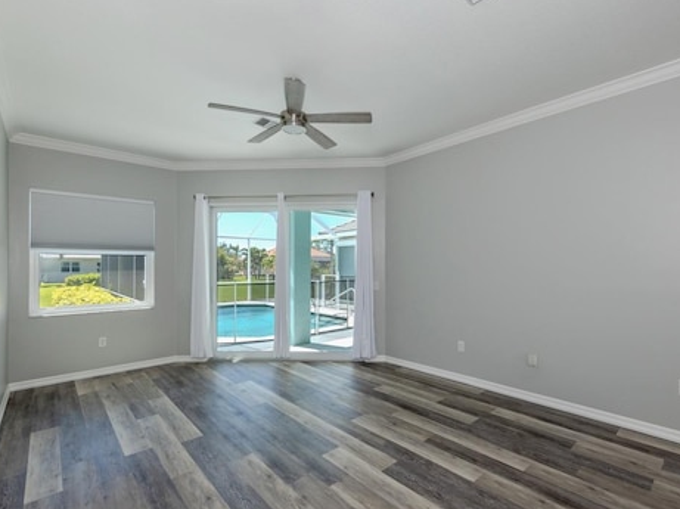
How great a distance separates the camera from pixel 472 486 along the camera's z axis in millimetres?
2051

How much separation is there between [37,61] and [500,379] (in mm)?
4754

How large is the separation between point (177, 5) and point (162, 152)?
2.64 meters

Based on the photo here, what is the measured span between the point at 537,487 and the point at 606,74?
2.99 meters

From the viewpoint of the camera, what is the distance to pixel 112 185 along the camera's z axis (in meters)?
4.17

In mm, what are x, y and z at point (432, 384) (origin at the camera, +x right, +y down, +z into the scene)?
(1005, 1439, 3802)

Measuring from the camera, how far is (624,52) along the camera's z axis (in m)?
2.60

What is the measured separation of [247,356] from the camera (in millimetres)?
4730

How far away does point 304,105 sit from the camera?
3.21m

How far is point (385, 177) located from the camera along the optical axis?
4.76 meters

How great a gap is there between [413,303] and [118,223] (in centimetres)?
380

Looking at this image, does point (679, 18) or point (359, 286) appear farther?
point (359, 286)

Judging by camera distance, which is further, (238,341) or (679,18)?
(238,341)

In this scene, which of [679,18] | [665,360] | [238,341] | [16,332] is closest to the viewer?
[679,18]

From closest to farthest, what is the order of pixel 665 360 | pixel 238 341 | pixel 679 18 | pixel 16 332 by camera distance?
pixel 679 18
pixel 665 360
pixel 16 332
pixel 238 341

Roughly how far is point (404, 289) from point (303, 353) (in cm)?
163

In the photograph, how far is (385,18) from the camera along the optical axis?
2.17 metres

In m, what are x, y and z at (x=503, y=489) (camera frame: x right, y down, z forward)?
(0.96, 1.39, 2.03)

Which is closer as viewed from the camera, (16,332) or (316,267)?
(16,332)

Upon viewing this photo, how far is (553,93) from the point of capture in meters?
3.16

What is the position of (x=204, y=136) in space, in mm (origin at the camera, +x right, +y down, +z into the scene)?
(-1493, -1268, 3822)

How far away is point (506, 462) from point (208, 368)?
3.39 meters

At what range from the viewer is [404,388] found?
365 centimetres
